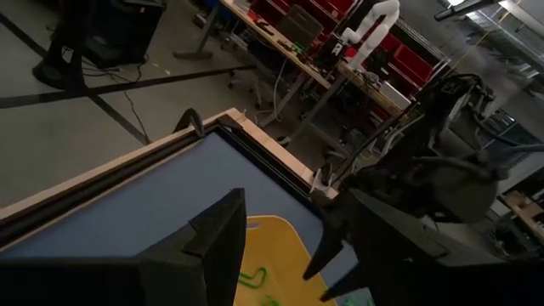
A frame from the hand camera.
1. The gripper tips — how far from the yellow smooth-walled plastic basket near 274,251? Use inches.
15.0 in
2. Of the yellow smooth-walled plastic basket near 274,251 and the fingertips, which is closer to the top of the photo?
the fingertips
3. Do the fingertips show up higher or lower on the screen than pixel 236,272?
higher
